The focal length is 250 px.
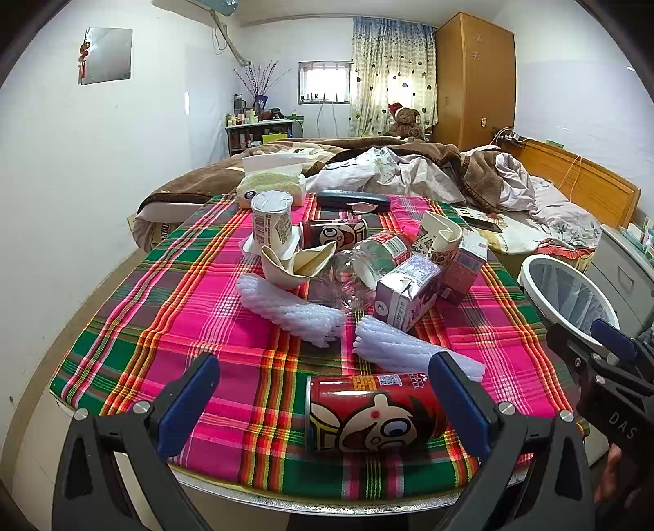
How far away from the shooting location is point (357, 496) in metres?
0.111

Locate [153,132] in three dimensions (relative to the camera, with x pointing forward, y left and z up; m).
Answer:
(1.130, 1.090, 0.966)

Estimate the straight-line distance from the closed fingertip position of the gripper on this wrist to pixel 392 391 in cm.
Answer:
4.7

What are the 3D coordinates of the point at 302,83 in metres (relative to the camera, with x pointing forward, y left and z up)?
(2.095, 0.222, 2.149)

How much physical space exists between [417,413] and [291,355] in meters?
0.118

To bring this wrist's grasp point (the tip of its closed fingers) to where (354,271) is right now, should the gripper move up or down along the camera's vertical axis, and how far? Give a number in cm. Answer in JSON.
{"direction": "up", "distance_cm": 4.5}

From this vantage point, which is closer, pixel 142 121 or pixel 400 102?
pixel 142 121

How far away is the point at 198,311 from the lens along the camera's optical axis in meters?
0.249

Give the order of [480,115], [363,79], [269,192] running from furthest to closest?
[363,79] → [480,115] → [269,192]

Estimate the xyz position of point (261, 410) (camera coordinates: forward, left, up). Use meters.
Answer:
(0.165, 0.045, -0.095)

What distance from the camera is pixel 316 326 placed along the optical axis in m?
0.203

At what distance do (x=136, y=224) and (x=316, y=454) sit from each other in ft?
2.841

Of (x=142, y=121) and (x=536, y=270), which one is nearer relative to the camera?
(x=536, y=270)

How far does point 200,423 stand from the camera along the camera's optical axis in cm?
14.8

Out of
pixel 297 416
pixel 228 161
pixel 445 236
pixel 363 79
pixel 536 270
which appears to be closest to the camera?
pixel 297 416

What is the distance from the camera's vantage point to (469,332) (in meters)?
0.222

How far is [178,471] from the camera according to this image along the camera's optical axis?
11.5cm

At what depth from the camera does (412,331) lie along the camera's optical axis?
23.0 cm

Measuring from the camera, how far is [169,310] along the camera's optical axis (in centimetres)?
24.7

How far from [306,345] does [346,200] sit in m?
0.333

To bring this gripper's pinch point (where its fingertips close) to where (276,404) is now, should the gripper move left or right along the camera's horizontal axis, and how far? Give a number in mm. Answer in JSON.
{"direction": "left", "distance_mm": 34}

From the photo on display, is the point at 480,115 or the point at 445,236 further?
the point at 480,115

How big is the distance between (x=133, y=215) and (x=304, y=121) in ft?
6.663

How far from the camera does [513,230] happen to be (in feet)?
2.378

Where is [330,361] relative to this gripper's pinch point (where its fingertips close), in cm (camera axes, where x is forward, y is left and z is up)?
(7.3, -0.6, -3.2)

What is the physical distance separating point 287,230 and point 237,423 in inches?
8.15

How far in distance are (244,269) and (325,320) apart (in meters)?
0.156
